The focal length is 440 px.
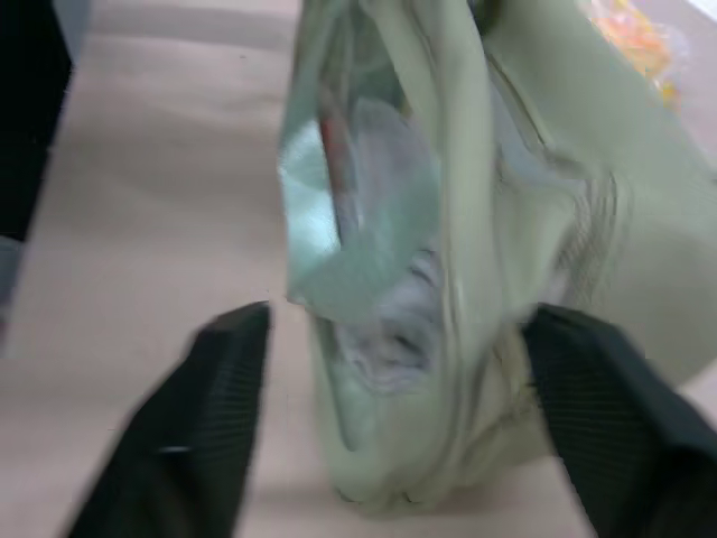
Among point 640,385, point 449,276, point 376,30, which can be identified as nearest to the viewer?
point 640,385

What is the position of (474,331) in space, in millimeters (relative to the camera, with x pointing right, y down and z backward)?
(24, 12, -89)

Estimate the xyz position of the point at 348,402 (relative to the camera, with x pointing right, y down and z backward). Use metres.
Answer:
(-0.002, 0.046, -0.155)

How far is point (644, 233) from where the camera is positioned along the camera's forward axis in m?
0.096

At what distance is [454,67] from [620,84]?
0.165 ft

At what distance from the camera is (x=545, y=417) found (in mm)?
84

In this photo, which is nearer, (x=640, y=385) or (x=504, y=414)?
(x=640, y=385)

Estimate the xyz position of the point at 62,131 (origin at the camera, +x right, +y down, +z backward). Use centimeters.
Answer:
(-18.2, -8.7, -27.4)

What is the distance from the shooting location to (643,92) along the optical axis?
4.60 inches

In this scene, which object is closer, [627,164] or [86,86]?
[627,164]

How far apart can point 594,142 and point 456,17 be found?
0.154 feet

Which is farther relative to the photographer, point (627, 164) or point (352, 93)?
point (352, 93)

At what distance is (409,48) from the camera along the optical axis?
130 millimetres

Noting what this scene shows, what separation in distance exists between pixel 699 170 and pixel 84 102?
334mm

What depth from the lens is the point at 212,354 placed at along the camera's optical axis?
0.073 meters

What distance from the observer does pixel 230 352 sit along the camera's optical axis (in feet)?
0.242

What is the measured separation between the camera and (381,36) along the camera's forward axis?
14.7cm

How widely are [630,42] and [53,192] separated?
0.473 metres

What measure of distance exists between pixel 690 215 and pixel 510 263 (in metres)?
0.042

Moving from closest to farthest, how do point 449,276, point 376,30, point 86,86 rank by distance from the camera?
point 449,276 → point 376,30 → point 86,86

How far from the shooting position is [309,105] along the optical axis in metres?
0.209

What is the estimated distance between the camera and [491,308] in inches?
3.51

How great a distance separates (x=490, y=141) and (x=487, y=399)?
0.057 metres
